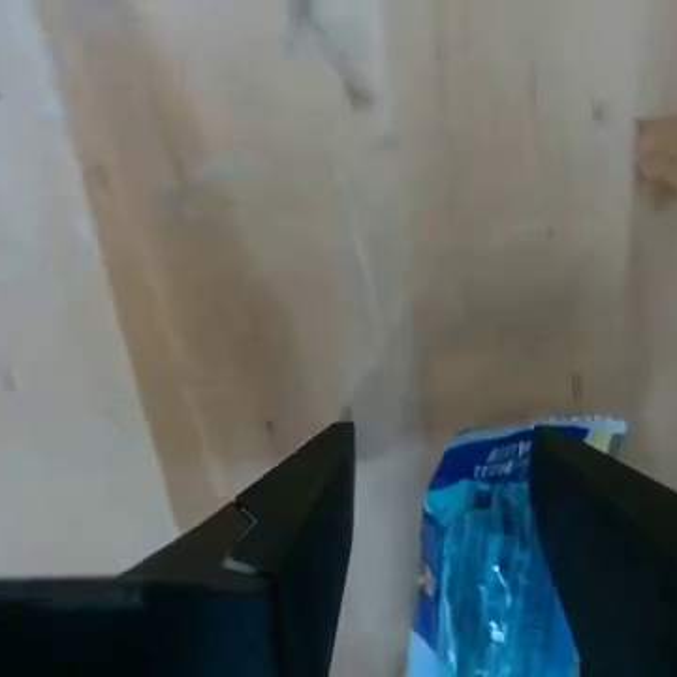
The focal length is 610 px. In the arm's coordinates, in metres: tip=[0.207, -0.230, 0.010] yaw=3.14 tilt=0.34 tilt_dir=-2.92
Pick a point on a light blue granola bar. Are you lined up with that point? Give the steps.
Light blue granola bar: pixel (491, 551)
Where the gripper would land: (445, 450)
Gap right in the picture ≈ 0.004 m
Gap up in the picture ≈ -0.015 m
Picture right, in the arm's axes = (cos(yaw), sin(yaw)) = (cos(3.14), sin(3.14)) = (-1.000, 0.002)
Picture up, in the arm's axes = (-sin(yaw), cos(yaw)) = (-0.002, -1.000)
Move = gap right × picture right + gap up × picture up = 0.004 × (-1.000, 0.002) + (-0.015) × (-0.002, -1.000) = (-0.004, 0.015) m
Target = tip + move = (0.207, -0.230) + (-0.004, 0.015) = (0.203, -0.215) m
Length of the move = √((-0.004)² + 0.015²) = 0.016 m
Lined up (within 0.02 m)? 0.016 < 0.02, so yes
